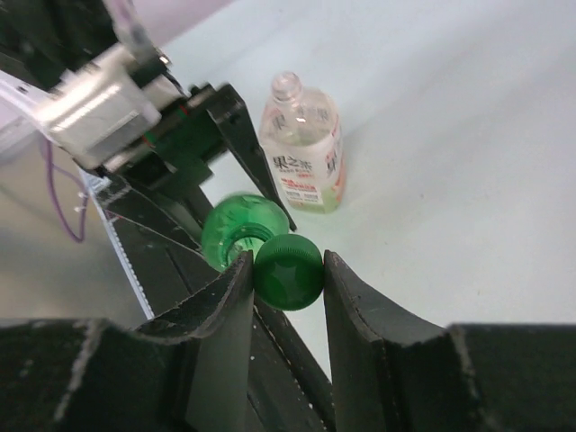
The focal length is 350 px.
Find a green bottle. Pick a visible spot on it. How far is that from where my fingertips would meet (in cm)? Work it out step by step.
Where the fingertips would meet: pixel (289, 258), depth ≈ 14.9 cm
Green bottle: pixel (245, 220), depth ≈ 20.9 cm
Ahead = object depth - fingertip depth = 20.9 - 14.9 = 6.0 cm
Right of the fingertips ≈ -2.6 cm
Down from the fingertips ≈ -1.5 cm
Straight-line distance = sqrt(ahead^2 + right^2 + down^2) = sqrt(6.0^2 + (-2.6)^2 + (-1.5)^2) = 6.7 cm
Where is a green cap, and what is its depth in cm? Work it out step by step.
Pixel: (289, 265)
Edges: (288, 234), (288, 310)
Apparent size = 310 - 234 = 76 px
True size ≈ 2.9 cm
Distance = focal length * true size / apparent size = 350 * 2.9 / 76 = 13.4 cm
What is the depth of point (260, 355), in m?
0.095
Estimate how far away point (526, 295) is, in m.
0.414
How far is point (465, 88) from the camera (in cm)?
53.9
